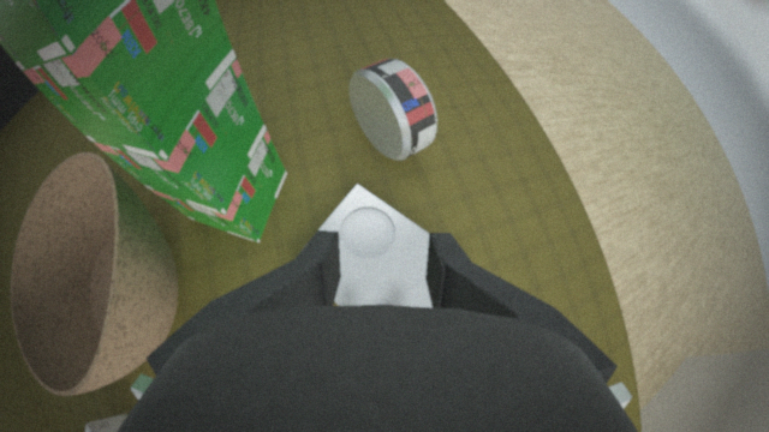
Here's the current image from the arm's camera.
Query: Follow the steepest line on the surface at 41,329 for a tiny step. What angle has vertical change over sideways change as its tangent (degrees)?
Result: 81
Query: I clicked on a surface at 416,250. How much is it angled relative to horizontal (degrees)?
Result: 0
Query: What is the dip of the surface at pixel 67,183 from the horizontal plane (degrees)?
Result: 84
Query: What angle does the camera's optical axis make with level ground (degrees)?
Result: 69
